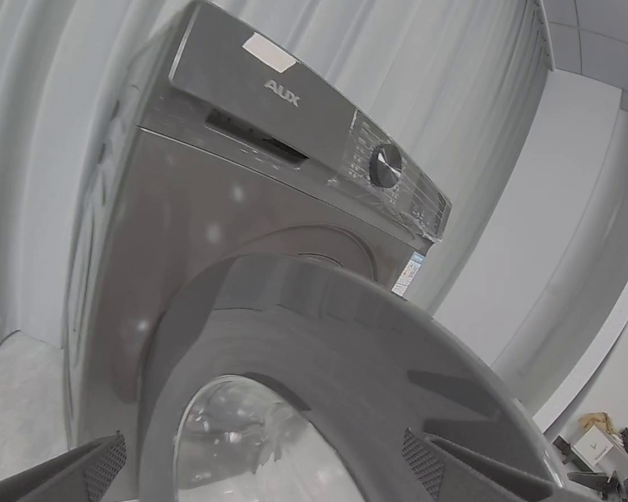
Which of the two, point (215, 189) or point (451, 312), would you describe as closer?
point (215, 189)

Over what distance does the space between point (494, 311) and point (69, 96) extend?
2960mm

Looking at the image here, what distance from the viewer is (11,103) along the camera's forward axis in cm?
38.5

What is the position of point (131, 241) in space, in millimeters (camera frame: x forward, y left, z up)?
(242, 168, 12)

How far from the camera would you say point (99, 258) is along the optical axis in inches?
9.12

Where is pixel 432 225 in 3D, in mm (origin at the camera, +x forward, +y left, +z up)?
(567, -229, 51)

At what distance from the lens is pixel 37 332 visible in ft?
2.021

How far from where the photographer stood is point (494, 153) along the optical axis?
1.975 meters

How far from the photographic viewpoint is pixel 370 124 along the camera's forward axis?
0.369 m

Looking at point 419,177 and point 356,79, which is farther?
point 356,79

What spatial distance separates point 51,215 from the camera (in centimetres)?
54.3

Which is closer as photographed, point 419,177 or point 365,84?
point 419,177

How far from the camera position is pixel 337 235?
0.428 metres

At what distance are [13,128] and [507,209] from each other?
3073mm

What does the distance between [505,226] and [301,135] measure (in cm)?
271.3

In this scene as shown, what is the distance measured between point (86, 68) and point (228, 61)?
21.46 inches

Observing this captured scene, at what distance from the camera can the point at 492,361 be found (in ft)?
7.565
